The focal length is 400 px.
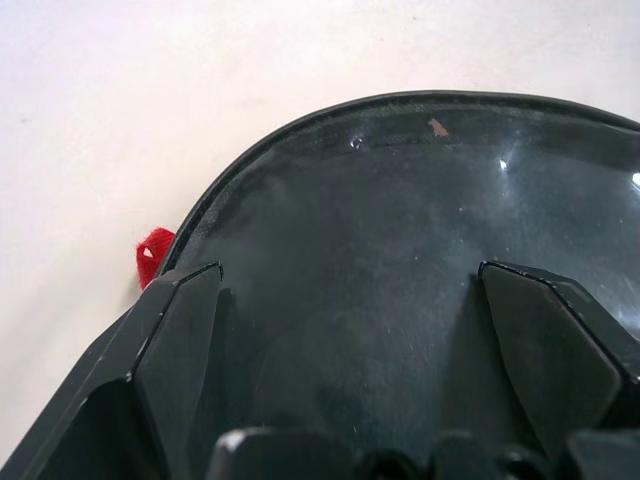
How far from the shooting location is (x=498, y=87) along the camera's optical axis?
16.1 centimetres

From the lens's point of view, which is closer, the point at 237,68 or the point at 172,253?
the point at 172,253

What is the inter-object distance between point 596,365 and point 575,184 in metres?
0.08

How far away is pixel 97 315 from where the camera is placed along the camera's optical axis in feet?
0.38

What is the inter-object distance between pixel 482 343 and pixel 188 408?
6.9cm

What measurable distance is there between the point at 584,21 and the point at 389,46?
3.47 inches

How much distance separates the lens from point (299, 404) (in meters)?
0.09

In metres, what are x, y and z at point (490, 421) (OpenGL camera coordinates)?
(0.038, -0.041, -0.088)

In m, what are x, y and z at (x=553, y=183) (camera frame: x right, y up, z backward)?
(0.073, 0.018, -0.122)

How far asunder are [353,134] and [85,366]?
0.334 ft

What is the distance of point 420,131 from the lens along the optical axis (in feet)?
0.43

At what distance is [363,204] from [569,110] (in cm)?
7.9

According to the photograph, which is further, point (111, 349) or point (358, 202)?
point (358, 202)

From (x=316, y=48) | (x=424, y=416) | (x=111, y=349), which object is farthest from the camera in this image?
(x=316, y=48)

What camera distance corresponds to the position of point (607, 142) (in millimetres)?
126

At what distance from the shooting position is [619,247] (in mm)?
110

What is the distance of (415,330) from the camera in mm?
99

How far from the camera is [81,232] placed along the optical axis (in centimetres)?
13.0

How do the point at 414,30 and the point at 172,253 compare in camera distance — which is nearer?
the point at 172,253

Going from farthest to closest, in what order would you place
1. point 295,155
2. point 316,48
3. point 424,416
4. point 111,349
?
point 316,48 → point 295,155 → point 424,416 → point 111,349

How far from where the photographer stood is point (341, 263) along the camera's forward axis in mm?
109

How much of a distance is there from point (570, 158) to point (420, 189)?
0.05m

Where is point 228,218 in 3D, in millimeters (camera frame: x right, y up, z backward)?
(-27, 7, -117)
